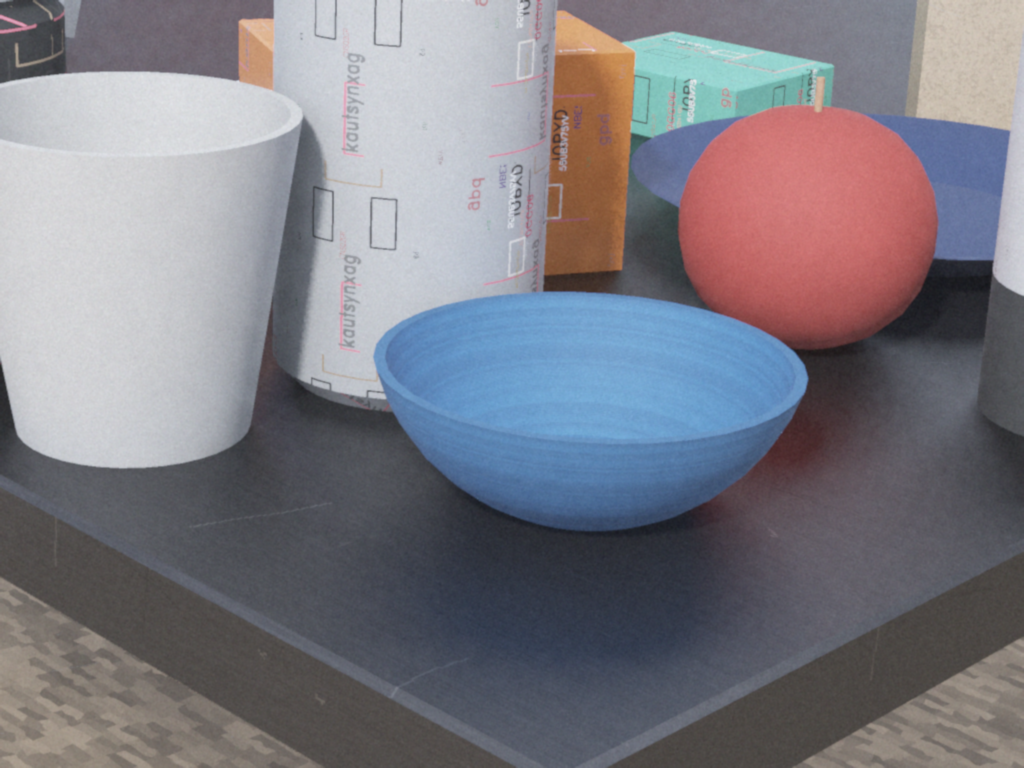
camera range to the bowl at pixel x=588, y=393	60.1cm.
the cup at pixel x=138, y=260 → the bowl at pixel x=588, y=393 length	13.2cm.
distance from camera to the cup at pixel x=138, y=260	54.2cm.
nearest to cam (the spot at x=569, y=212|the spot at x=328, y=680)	The spot at x=328, y=680.
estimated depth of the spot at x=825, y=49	109.9cm.
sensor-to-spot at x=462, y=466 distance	52.6cm.
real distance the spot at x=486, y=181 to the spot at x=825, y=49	54.5cm.
